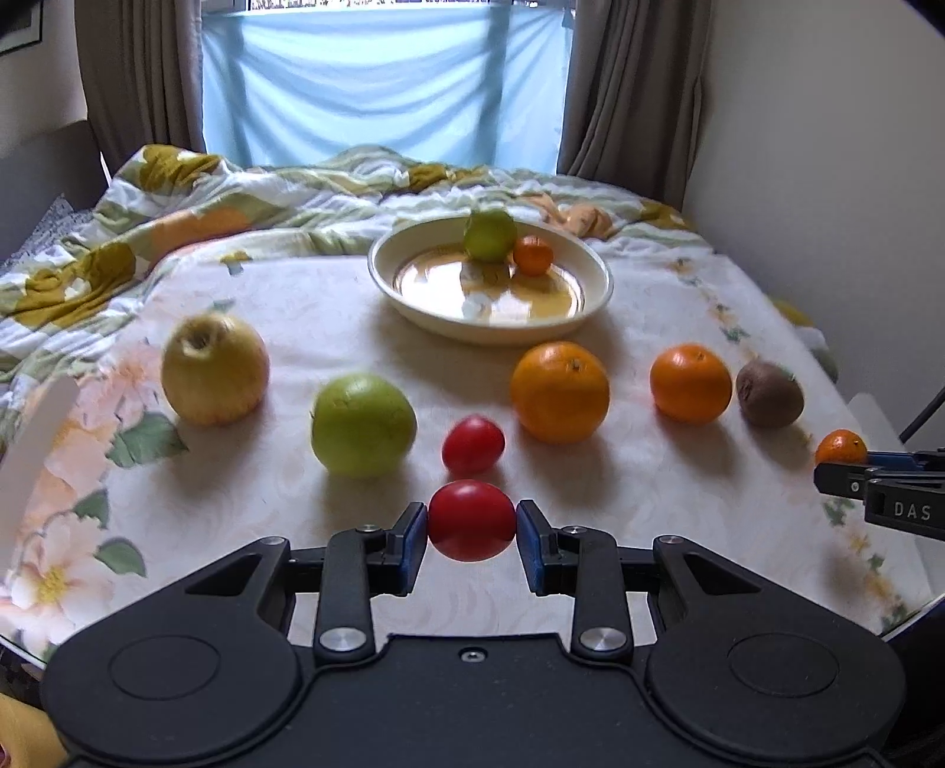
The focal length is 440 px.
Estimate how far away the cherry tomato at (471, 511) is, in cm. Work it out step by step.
Real size ≈ 2.6 cm
Edge pixels: (471, 480), (471, 562)
Apparent size = 562 - 480 = 82 px
Depth = focal length × real size / apparent size = 440 × 2.6 / 82 = 14.0 cm
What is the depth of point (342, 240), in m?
0.734
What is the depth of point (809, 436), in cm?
27.1
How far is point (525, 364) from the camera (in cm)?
23.8
